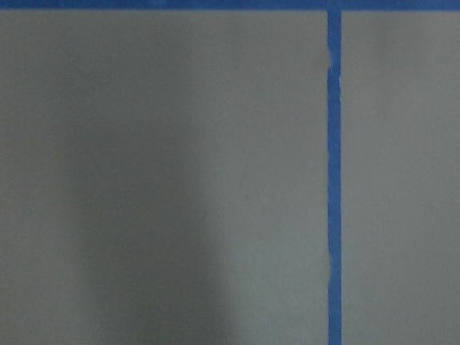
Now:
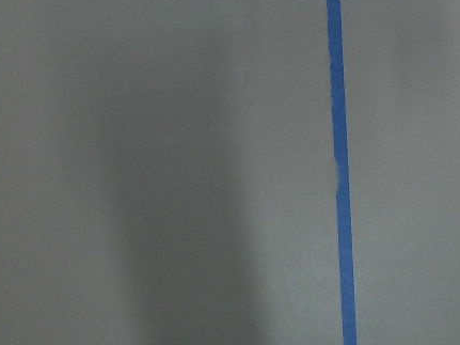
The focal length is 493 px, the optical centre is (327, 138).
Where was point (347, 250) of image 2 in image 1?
[337, 341]
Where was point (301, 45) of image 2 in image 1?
[301, 142]
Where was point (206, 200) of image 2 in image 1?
[199, 291]
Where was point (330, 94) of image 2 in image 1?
[327, 190]
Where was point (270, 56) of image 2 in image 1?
[270, 152]
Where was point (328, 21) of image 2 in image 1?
[328, 120]
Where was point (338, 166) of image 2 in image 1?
[332, 259]
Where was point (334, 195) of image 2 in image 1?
[327, 288]
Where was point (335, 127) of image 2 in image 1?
[331, 222]
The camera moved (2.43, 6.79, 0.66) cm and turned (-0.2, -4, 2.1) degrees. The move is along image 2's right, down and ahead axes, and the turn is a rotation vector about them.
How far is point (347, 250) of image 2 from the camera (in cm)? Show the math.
Match in image 1: (337, 341)
Lens distortion: small
Without the rotation = (337, 341) rotated by (0.2, 4, -2.1) degrees = (379, 339)
Shift in y = 339 − 250 = 89 px
Pixels from centre = 339 − 138 = 201 px
Depth = (focal length × move down − pixels from centre × move ahead) ÷ shift = (493 × 6.79 − 201 × 0.66) ÷ 89 = (3347.47 − 132.66) ÷ 89 = 3214.81 ÷ 89 = 36.1 cm
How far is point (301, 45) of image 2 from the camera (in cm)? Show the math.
Match in image 1: (301, 142)
Lens distortion: small
Without the rotation = (301, 142) rotated by (0.2, 4, -2.1) degrees = (336, 141)
Shift in y = 141 − 45 = 96 px
Pixels from centre = 141 − 138 = 3 px
Depth = (focal length × move down − pixels from centre × move ahead) ÷ shift = (493 × 6.79 − 3 × 0.66) ÷ 96 = (3347.47 − 1.98) ÷ 96 = 3345.49 ÷ 96 = 34.8 cm
